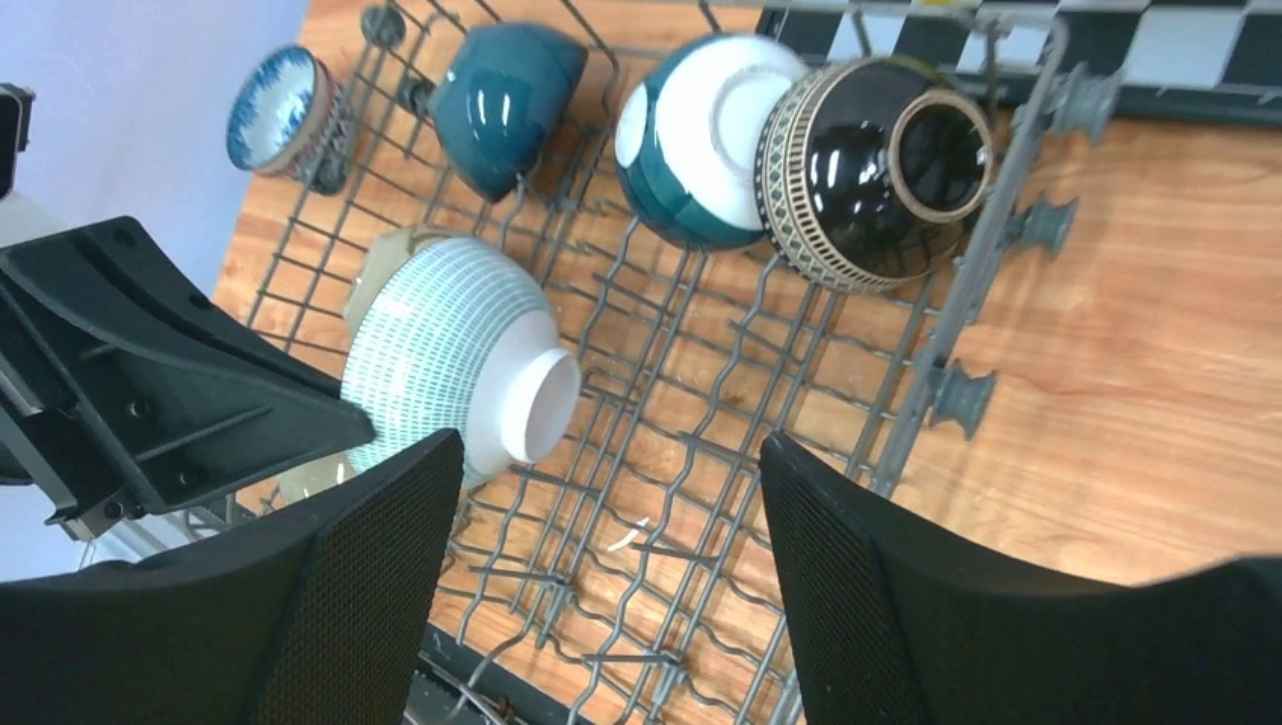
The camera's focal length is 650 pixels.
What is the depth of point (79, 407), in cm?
21.8
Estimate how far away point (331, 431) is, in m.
0.230
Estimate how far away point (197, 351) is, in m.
0.222
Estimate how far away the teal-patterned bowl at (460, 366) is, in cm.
24.8
